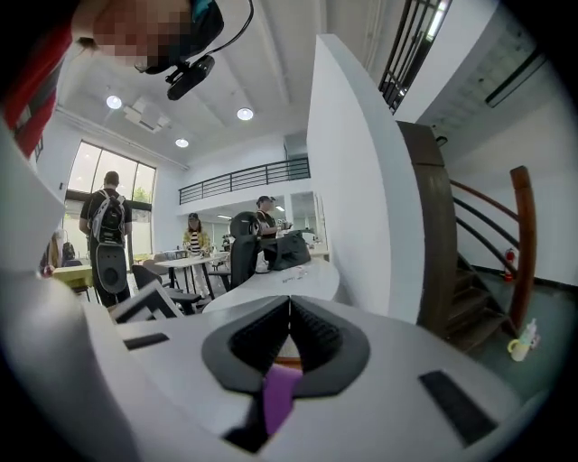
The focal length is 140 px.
Estimate, in the real 3D scene, the distance from the surface at x=371, y=280 to the surface at x=342, y=235.

roughly 0.404 meters

What is the distance between the camera and the surface at x=411, y=253?

roughly 0.255 meters

Depth of the surface at x=226, y=282 minus depth of the surface at x=370, y=183?

roughly 0.712 meters

Seen from the camera, which is farther off, the surface at x=342, y=235 or the surface at x=231, y=284?

the surface at x=342, y=235

What's the distance to the surface at x=196, y=162 from the camera position?

roughly 4.869 meters

